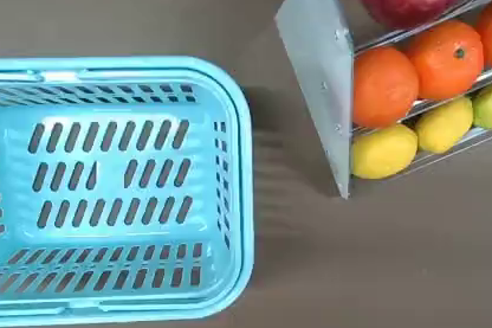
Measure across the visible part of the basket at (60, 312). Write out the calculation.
Actual size ≈ 23.3 cm
Edge pixels: (59, 58), (63, 325)
Apparent size = √((63 - 59)² + (325 - 58)²) = 267 px
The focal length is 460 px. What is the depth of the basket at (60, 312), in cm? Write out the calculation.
Depth = focal length × actual size / apparent size = 460 × 23.3 / 267 = 40.1 cm
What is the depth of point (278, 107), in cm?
57.1
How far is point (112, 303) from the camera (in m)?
0.428
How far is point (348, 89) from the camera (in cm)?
39.4
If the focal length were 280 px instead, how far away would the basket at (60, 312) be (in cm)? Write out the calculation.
Depth = focal length × actual size / apparent size = 280 × 23.3 / 267 = 24.4 cm
